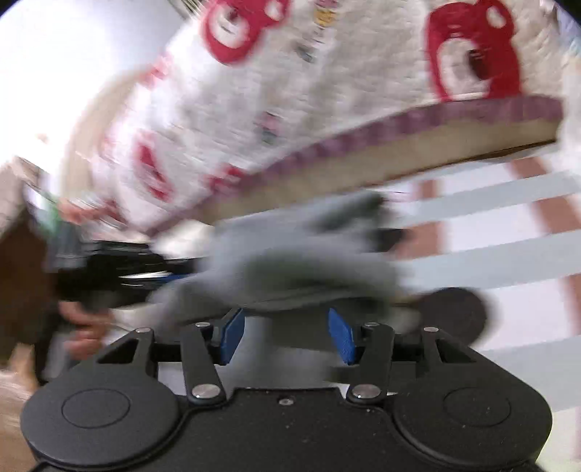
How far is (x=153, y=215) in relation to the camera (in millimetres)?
960

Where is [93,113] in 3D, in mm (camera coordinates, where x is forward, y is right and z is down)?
(1176, -1167, -843)

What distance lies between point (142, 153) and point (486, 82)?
0.942 metres

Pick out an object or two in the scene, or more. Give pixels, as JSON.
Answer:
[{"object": "grey garment", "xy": [290, 261]}]

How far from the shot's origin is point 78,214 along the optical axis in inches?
34.58

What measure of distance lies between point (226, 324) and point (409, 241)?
0.981 ft

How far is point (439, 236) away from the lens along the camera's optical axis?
306mm

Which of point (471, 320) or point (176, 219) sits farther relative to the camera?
point (176, 219)

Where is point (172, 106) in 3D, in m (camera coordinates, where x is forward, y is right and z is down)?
(0.605, -0.302, -0.391)

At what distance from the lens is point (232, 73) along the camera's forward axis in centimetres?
48.0

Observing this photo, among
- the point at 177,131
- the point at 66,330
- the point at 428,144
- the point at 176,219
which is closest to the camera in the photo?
the point at 66,330

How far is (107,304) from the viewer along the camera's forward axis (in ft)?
0.773

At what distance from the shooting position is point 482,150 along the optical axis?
0.373 metres

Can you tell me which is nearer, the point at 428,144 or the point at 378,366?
the point at 378,366

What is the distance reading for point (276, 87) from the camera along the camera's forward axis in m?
0.467

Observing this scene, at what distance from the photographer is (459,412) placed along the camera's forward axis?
0.043 metres

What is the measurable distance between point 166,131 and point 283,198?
393 millimetres

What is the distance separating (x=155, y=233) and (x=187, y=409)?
1.077 metres
